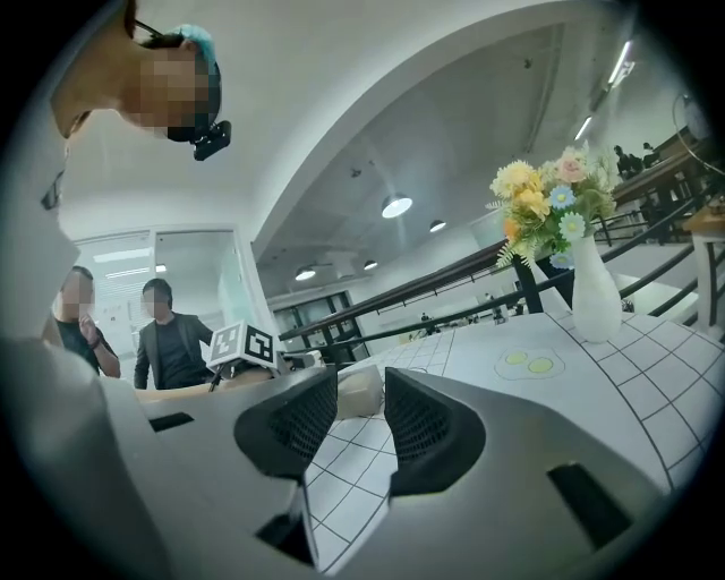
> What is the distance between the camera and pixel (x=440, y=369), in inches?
15.0 inches.
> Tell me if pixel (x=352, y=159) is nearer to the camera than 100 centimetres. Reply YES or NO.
NO.
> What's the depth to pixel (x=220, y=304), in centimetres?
146.7 centimetres.
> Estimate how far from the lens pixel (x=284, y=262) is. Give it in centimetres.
464.0 centimetres.
